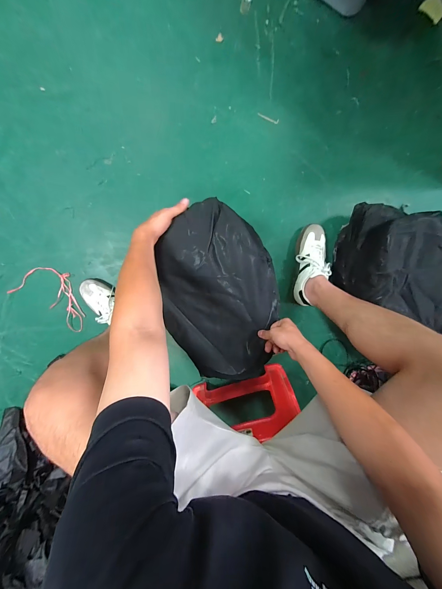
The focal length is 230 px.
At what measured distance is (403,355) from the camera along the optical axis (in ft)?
1.39

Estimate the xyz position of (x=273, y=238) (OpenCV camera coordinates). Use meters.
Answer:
(0.181, -0.192, 0.796)

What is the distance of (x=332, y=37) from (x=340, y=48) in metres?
0.04

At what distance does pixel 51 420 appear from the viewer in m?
0.31

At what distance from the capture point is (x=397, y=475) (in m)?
0.30

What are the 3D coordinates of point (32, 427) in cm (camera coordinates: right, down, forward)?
(-25.7, 18.2, 31.5)

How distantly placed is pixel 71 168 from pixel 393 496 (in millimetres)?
1074

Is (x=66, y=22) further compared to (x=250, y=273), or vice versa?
(x=66, y=22)

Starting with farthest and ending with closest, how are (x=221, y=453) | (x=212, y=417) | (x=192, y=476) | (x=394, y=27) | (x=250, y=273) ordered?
(x=394, y=27) > (x=250, y=273) > (x=212, y=417) > (x=221, y=453) > (x=192, y=476)

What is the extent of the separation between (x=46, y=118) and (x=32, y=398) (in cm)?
84.7

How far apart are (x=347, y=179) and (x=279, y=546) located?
0.93 meters

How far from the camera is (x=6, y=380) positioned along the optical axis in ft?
2.82

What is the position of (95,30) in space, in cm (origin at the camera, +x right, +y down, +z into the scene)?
(-38.4, -81.0, 70.7)

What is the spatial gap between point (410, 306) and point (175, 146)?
0.88 m

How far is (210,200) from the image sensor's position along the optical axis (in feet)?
1.81

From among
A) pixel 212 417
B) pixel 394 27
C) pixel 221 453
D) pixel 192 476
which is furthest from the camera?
pixel 394 27

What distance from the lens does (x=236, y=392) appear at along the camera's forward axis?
2.476 feet

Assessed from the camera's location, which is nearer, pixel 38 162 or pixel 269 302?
pixel 269 302

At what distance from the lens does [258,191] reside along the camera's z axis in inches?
30.52

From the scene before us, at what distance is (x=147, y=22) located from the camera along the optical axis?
70.2cm

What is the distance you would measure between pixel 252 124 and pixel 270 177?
0.580 feet

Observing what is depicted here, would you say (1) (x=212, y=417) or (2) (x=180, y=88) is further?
(2) (x=180, y=88)

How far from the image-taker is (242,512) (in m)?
0.25
